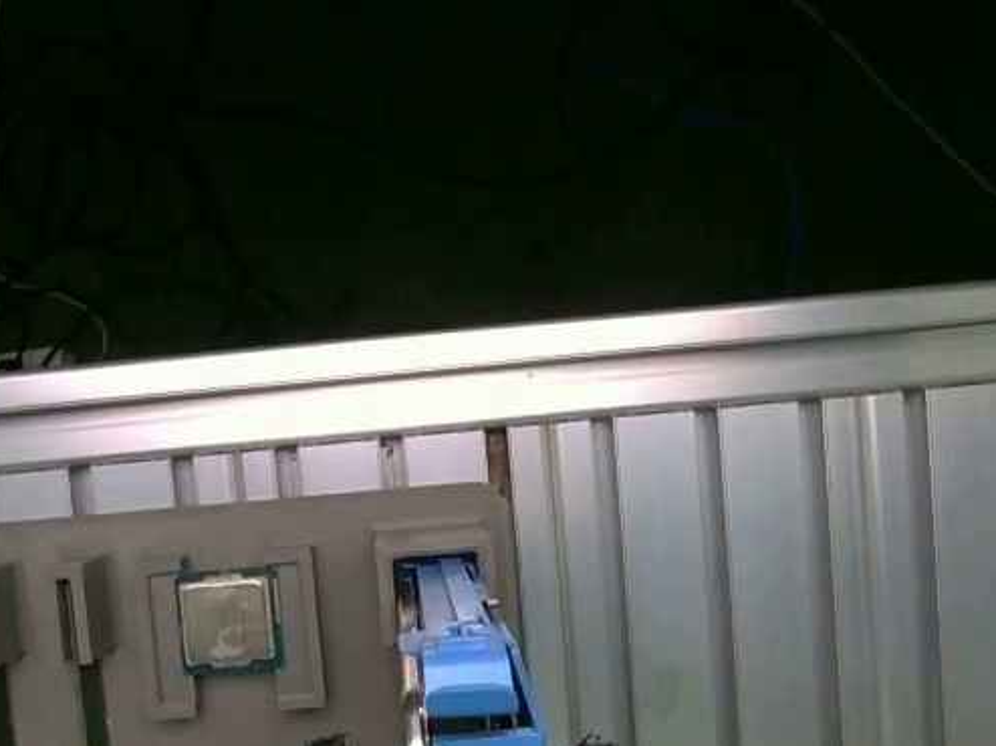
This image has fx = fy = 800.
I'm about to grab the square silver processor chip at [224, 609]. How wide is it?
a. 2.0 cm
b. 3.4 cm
b. 3.4 cm

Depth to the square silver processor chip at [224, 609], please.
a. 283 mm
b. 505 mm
a. 283 mm

